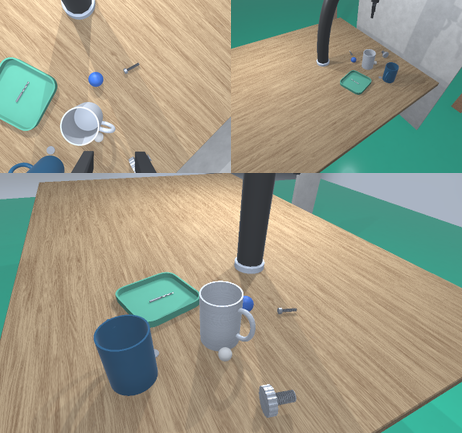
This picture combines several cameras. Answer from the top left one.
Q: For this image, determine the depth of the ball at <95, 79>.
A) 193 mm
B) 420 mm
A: B)
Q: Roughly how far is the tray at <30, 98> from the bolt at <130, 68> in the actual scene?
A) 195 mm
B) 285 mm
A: B)
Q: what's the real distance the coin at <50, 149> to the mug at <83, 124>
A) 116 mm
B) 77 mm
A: A)
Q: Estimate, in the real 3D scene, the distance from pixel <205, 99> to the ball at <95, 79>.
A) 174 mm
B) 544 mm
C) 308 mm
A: C)
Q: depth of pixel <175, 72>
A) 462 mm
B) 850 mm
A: A)
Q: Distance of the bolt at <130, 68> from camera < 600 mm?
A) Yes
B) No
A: A)
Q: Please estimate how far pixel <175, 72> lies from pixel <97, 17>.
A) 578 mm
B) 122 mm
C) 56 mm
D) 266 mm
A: D)
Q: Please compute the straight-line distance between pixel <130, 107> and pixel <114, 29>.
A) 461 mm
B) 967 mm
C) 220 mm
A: C)
